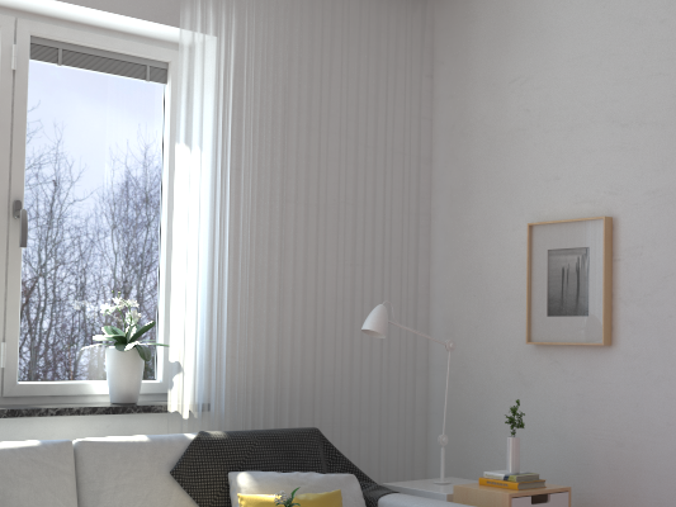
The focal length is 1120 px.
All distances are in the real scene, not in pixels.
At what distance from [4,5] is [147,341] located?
1431 mm

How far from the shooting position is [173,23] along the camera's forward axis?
461 centimetres

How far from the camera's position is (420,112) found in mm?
5280

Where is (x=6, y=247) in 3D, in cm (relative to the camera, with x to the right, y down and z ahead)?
(-125, -2, 439)

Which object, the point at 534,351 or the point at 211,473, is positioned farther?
the point at 534,351

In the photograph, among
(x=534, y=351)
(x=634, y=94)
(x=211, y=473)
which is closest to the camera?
(x=211, y=473)

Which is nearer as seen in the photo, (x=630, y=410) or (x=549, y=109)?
(x=630, y=410)

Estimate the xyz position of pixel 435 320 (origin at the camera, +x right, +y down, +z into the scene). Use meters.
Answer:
(0.47, 0.32, 5.33)

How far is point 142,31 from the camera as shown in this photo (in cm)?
469

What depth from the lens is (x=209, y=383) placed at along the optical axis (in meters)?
4.54

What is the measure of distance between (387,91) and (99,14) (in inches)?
53.1

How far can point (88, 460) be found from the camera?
394 centimetres

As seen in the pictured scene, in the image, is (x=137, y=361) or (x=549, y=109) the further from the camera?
(x=549, y=109)

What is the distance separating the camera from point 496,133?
5.09m

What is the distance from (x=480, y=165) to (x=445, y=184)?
0.24 m

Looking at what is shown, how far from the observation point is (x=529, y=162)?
4.91m

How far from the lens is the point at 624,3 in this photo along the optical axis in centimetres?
455

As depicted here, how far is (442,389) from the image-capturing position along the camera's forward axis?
5.27 metres

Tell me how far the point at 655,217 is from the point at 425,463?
1710 millimetres

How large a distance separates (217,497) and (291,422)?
691 millimetres

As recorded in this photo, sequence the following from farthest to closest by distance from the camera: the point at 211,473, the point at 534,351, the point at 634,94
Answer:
1. the point at 534,351
2. the point at 634,94
3. the point at 211,473

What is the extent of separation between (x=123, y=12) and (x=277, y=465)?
1.86 meters

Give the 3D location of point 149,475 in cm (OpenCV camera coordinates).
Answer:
(-66, 79, 402)
